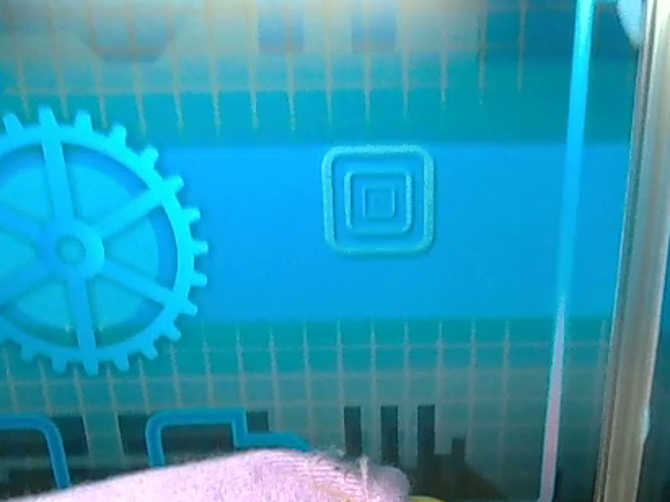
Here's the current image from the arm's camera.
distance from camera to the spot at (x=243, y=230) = 68.1cm.
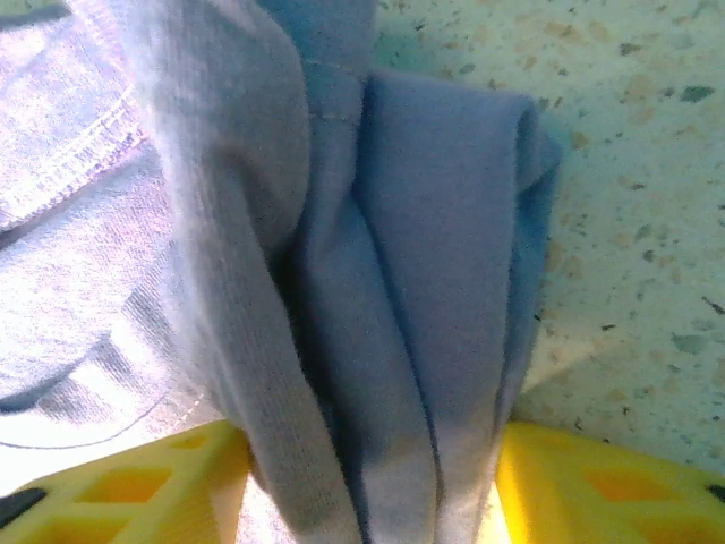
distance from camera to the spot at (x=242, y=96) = 6.7cm.
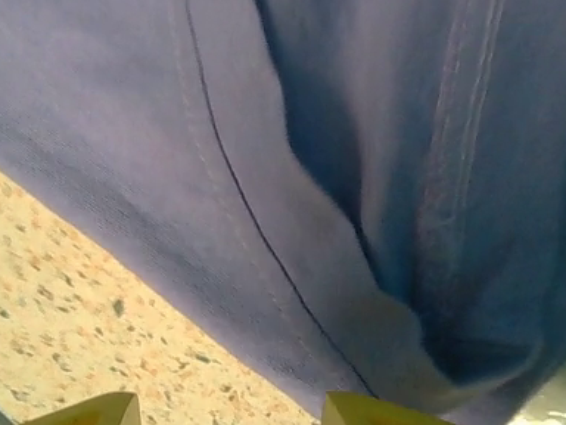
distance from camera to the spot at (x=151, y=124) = 13.0cm.
